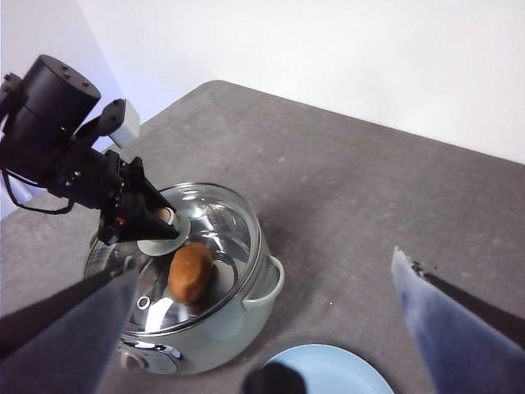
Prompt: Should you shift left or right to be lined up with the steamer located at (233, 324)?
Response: left

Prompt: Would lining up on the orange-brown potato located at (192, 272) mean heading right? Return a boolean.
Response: false

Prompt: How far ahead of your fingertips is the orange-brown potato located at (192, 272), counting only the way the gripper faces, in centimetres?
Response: approx. 32.1 centimetres

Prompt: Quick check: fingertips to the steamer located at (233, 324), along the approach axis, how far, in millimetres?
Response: approx. 252 millimetres

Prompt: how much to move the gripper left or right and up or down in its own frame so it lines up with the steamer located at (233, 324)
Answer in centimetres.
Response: left 4.3 centimetres / down 24.0 centimetres

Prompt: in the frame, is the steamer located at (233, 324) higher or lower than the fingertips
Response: lower

